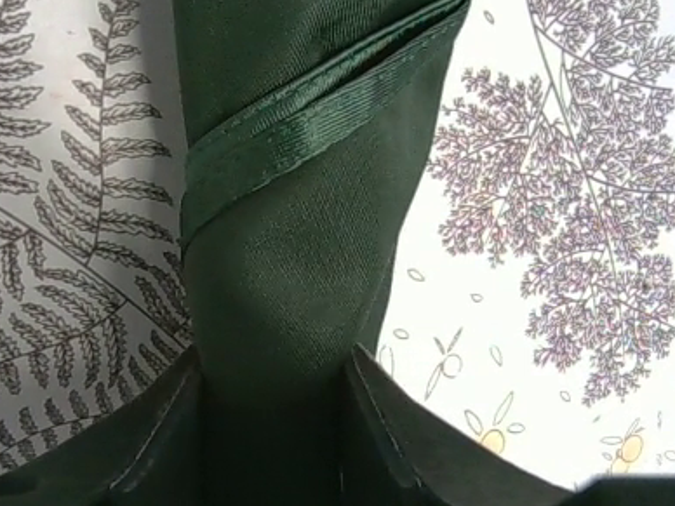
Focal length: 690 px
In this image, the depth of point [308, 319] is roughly 12.4 centimetres.
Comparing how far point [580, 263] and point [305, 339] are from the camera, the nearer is point [305, 339].
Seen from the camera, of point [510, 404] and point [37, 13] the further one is point [510, 404].
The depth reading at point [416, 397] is 18.2 centimetres.
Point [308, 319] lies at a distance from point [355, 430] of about 2.6 centimetres.
